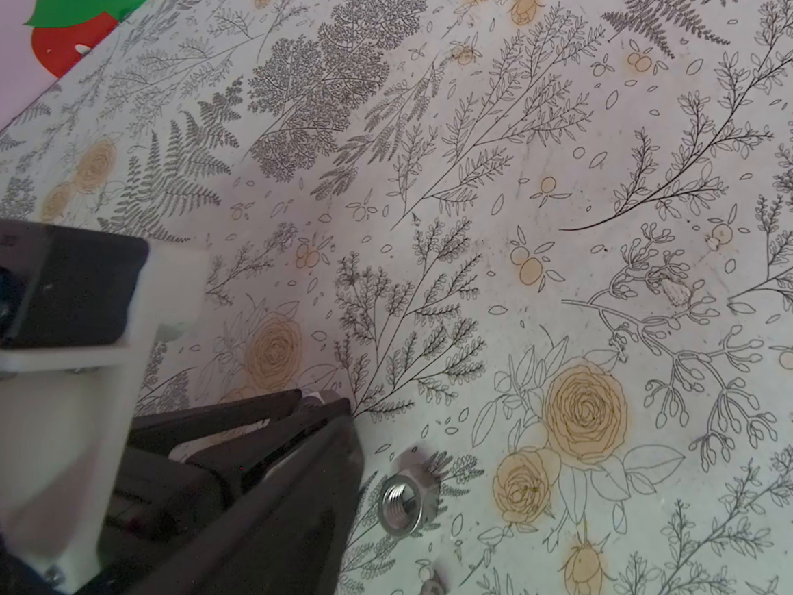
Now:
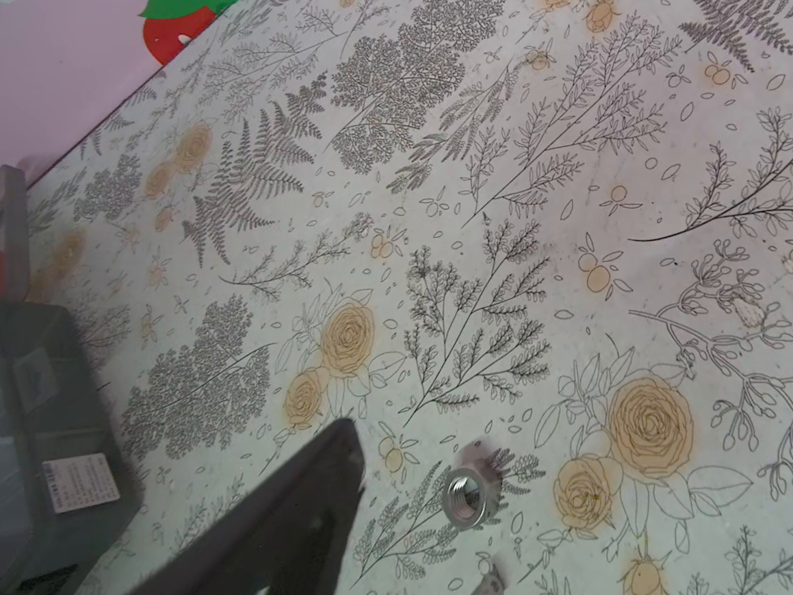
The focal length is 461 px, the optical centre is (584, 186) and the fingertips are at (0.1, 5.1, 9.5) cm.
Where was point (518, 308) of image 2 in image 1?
[452, 307]
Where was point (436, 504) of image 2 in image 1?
[373, 516]
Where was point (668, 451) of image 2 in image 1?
[603, 435]
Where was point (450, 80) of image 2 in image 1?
[374, 79]
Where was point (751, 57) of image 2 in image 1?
[671, 43]
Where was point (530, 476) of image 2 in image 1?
[469, 476]
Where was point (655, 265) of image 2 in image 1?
[586, 253]
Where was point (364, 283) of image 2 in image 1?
[289, 296]
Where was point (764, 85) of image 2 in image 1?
[684, 70]
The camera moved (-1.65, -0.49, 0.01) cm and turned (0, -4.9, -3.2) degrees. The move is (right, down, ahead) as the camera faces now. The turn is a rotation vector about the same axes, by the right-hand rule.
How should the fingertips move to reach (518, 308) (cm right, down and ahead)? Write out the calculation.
Match in image 1: (452, 307)
Lens distortion: small
With the camera's turn undone = (452, 307) rotated by (0, 4.9, 3.2) degrees = (487, 298)
Parallax in x = 487 - 518 = -31 px
Pixels from centre = 487 - 584 = -97 px
Depth = (focal length · move right - pixels from centre · move ahead) / parallax = (461 · (-1.65) - (-97) · 0.01) / (-31) = (-760.65 - (-0.97)) / (-31) = -759.68 / (-31) = 24.5 cm
Right of the camera ≈ -3.5 cm
Down from the camera ≈ 6.1 cm
Offset = (right, down, depth) - fingertips = (-3.5, 6.1, 24.5) - (0.1, 5.1, 9.5) = (-3.6, 1.0, 15.0) cm
Between the fingers? no
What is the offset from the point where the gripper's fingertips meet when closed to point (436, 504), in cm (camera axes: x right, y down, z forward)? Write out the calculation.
Match in image 1: (373, 516)
Lens distortion: small
With the camera's turn undone = (373, 516) rotated by (0, 4.9, 3.2) degrees = (402, 493)
Parallax in x = 402 - 436 = -34 px
Pixels from centre = 402 - 584 = -182 px
Depth = (focal length · move right - pixels from centre · move ahead) / parallax = (461 · (-1.65) - (-182) · 0.01) / (-34) = (-760.65 - (-1.82)) / (-34) = -758.83 / (-34) = 22.3 cm
Right of the camera ≈ -7.2 cm
Down from the camera ≈ 14.4 cm
Offset = (right, down, depth) - fingertips = (-7.2, 14.4, 22.3) - (0.1, 5.1, 9.5) = (-7.3, 9.3, 12.8) cm
Between the fingers? no
